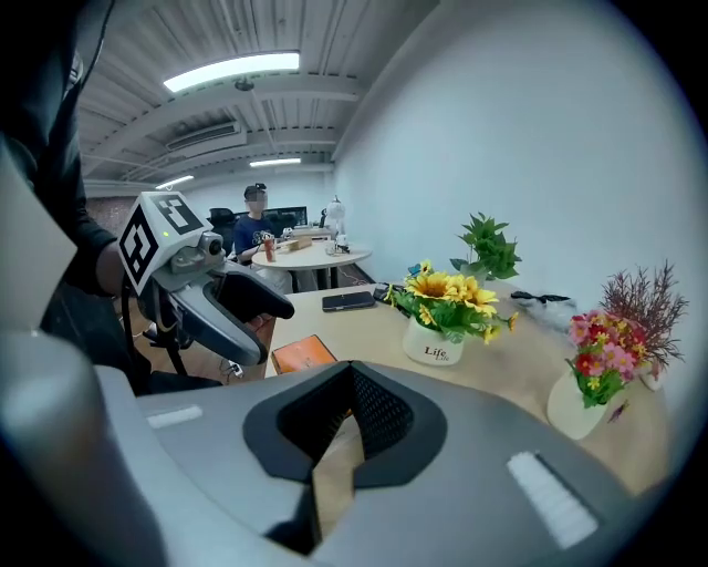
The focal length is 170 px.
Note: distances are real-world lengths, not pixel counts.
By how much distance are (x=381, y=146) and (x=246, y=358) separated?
85.14 inches

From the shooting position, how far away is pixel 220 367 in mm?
1068

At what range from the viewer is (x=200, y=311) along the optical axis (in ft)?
0.354

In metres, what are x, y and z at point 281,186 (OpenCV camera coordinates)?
(-1.835, -2.380, 3.802)

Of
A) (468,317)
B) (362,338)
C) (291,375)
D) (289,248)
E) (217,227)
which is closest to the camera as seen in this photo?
(291,375)

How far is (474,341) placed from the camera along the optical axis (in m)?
0.330

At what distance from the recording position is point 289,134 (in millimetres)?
2651

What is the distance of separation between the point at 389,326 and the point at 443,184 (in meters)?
1.049

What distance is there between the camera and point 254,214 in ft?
4.081

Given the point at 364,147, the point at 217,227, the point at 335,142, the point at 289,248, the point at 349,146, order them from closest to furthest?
the point at 289,248 → the point at 217,227 → the point at 364,147 → the point at 349,146 → the point at 335,142

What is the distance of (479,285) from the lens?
0.393m

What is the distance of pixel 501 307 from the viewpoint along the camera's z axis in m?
0.437

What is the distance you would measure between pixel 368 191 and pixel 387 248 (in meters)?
0.878

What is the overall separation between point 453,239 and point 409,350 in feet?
3.036

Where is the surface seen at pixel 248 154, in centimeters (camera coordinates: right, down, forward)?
(-254.2, -303.1, 311.2)

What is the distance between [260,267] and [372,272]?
1626 millimetres

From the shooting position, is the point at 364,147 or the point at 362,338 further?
the point at 364,147

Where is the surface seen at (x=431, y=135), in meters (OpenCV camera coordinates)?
(0.565, -1.018, 0.903)

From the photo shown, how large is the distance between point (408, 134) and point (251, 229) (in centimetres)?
155.6

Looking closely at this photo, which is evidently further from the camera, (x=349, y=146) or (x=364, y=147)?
(x=349, y=146)

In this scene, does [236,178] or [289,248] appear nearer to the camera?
[289,248]

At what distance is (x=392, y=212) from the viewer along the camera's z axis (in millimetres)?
1623

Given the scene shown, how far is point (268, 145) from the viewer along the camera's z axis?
272.5 cm
